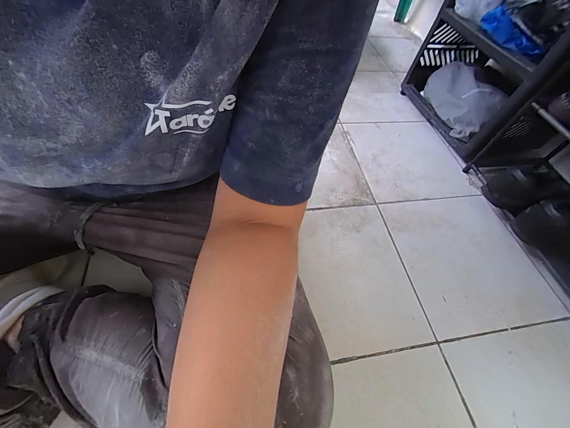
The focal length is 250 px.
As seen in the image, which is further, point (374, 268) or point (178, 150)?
point (374, 268)

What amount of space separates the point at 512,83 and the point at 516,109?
2.92 inches

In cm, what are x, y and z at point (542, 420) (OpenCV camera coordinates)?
(39.3, 31.5, 38.8)

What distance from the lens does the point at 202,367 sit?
0.154m

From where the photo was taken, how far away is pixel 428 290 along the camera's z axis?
19.66 inches

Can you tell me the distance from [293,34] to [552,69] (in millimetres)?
648

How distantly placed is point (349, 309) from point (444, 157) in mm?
560

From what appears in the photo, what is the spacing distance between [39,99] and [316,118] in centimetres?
18.9

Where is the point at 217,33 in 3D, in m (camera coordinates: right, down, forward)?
(-0.040, -0.107, 0.151)

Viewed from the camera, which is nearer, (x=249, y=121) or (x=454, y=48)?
(x=249, y=121)

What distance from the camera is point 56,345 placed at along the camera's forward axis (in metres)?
0.260

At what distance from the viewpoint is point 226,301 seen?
6.85 inches

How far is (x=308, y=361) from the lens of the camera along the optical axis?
21.2cm

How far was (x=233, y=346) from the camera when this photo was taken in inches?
6.22

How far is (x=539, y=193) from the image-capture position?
521mm

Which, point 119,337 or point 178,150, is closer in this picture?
point 178,150

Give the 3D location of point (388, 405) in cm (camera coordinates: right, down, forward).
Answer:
(15.6, 28.9, 38.4)

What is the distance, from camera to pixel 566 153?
0.700 metres

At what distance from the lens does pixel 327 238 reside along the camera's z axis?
0.543 meters

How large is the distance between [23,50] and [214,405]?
239 mm

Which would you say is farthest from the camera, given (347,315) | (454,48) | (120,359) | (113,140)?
(454,48)

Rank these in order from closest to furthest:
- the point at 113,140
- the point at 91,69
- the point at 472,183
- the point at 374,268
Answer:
the point at 91,69 → the point at 113,140 → the point at 374,268 → the point at 472,183

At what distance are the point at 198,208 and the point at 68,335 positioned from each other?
18.8 centimetres
